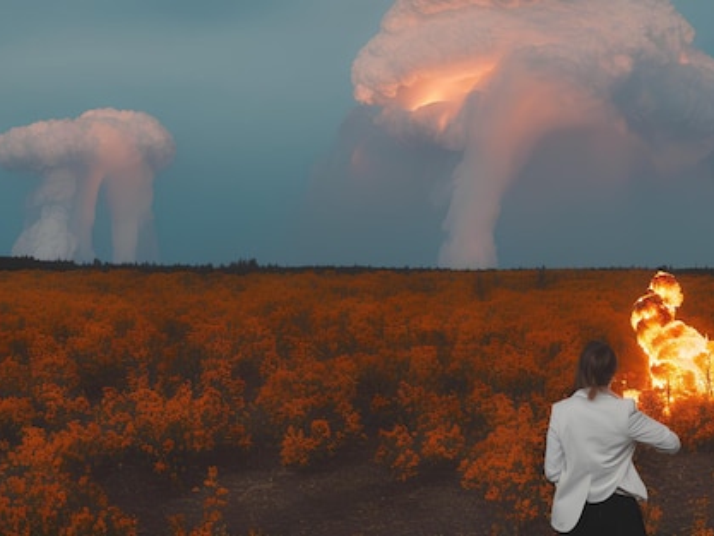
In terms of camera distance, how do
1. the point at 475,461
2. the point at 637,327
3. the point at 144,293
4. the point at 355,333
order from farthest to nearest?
1. the point at 144,293
2. the point at 355,333
3. the point at 637,327
4. the point at 475,461

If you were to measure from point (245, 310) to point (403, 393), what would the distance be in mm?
8862

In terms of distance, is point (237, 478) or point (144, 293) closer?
point (237, 478)

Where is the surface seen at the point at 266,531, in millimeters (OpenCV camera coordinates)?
(-974, 2830, 10601)

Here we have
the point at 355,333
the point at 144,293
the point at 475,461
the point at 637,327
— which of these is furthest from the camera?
the point at 144,293

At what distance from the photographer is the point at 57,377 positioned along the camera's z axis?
15.0 m

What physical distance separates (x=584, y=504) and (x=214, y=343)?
1175 cm

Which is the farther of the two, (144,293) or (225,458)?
(144,293)

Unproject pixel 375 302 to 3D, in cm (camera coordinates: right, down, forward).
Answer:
(46, 84, 2415)

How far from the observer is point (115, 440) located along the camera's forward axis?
12.1 m

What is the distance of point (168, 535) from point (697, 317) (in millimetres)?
15016

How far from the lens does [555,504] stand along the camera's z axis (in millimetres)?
5683

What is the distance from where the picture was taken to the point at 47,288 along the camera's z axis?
31060mm

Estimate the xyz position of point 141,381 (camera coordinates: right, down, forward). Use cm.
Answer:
(-316, 166, 1442)

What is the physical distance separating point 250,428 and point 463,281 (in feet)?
74.2

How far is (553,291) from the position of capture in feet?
96.0

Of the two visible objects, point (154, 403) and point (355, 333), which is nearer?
point (154, 403)

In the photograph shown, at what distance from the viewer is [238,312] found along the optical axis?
21.3 m

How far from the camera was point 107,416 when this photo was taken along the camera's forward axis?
1282cm

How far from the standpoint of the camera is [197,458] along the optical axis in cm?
1262

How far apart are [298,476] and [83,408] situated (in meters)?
3.41

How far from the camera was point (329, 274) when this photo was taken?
39172mm

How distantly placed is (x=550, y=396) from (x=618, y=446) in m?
8.74
